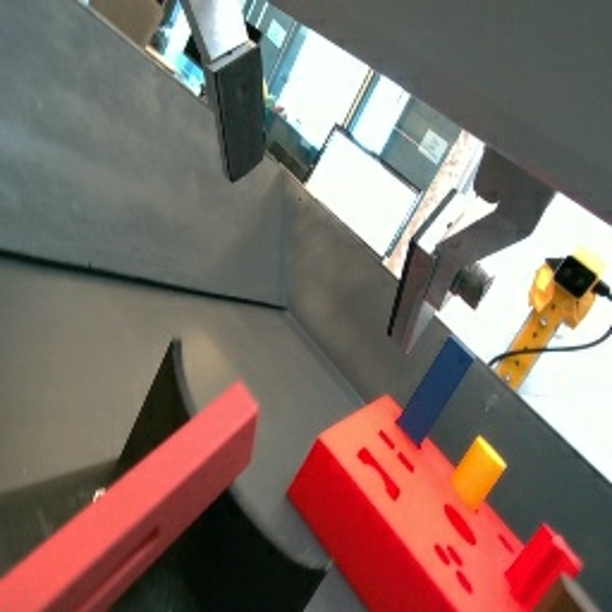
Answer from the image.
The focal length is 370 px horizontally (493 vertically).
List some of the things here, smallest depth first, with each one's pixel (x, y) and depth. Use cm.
red block: [94, 558], 12.2 cm
black curved part: [223, 560], 18.2 cm
red shape sorter box: [386, 508], 28.3 cm
red block: [546, 555], 30.9 cm
yellow block: [481, 467], 39.3 cm
blue rectangular block: [453, 362], 41.2 cm
whiteboard: [371, 202], 247.1 cm

